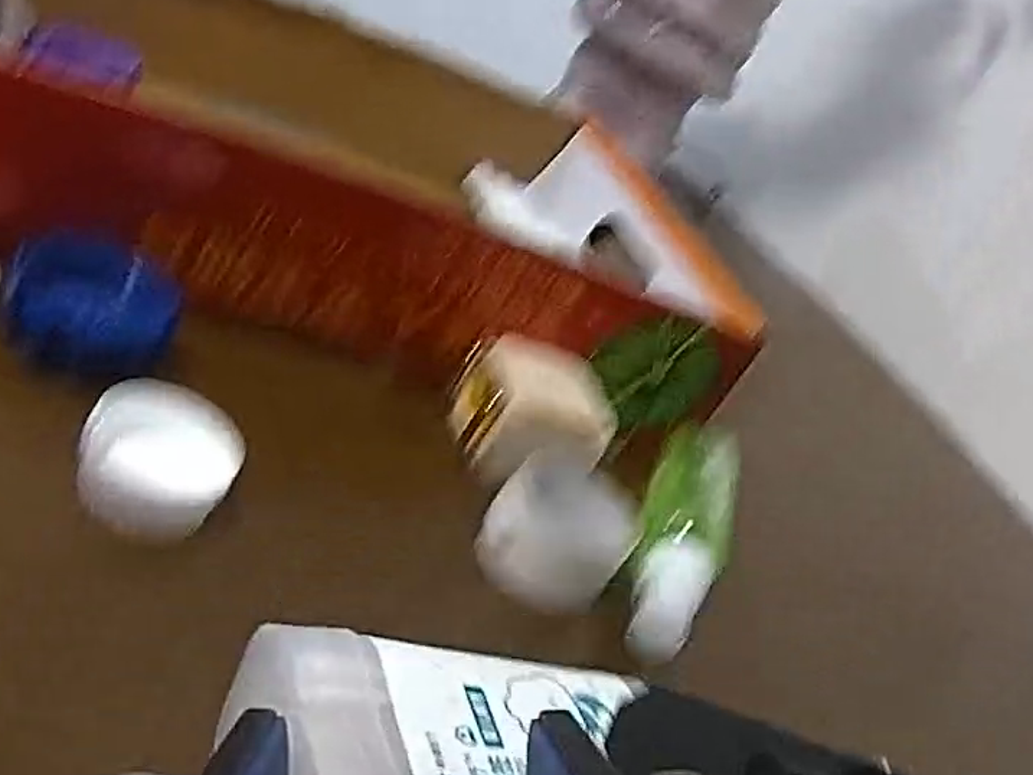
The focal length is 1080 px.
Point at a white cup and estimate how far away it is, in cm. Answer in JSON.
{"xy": [548, 542], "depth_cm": 31.7}
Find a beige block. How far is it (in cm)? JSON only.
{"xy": [528, 405], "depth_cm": 35.2}
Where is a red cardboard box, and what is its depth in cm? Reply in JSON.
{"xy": [304, 242], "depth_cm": 33.9}
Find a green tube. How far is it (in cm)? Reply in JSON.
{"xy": [686, 502], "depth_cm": 35.8}
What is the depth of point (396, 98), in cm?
53.8
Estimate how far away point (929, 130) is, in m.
0.767
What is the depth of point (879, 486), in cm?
56.0
